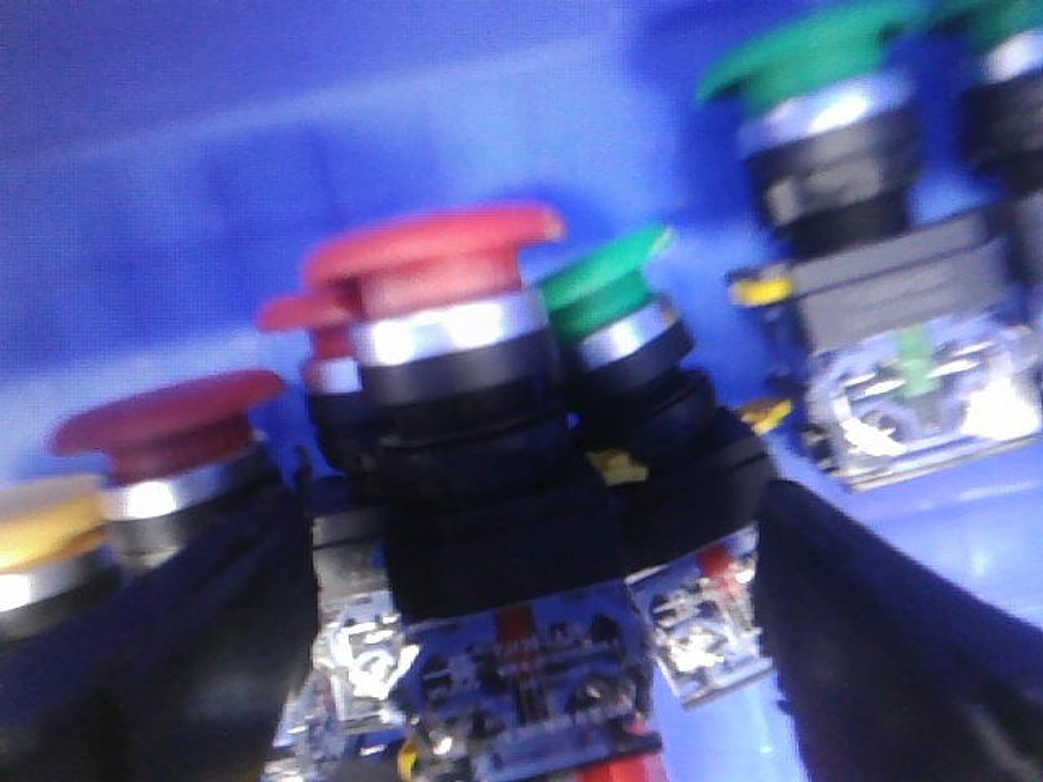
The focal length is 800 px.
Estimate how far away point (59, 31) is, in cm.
15.2
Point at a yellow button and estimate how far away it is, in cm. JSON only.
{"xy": [49, 514], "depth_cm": 13.5}
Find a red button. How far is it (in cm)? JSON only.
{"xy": [171, 430], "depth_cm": 12.6}
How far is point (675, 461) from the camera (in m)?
0.13
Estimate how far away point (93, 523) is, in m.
0.14
